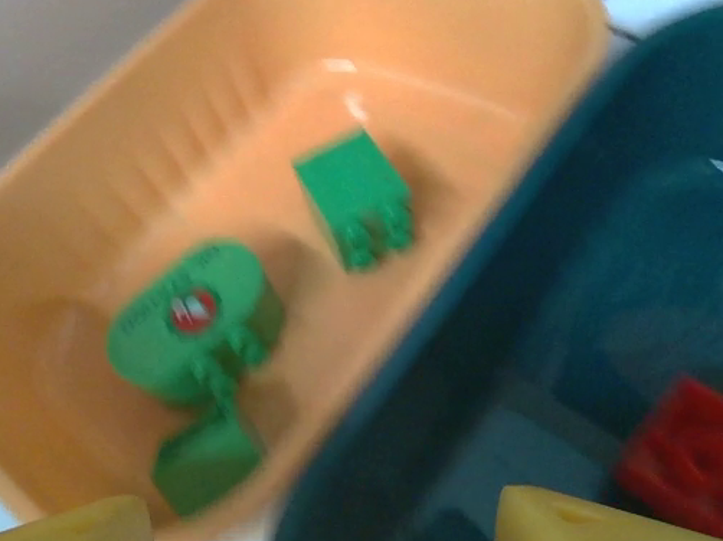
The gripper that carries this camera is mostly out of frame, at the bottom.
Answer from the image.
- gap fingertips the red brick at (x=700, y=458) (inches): 4.5
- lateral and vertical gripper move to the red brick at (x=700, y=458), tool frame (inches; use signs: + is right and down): [4.0, 1.1]
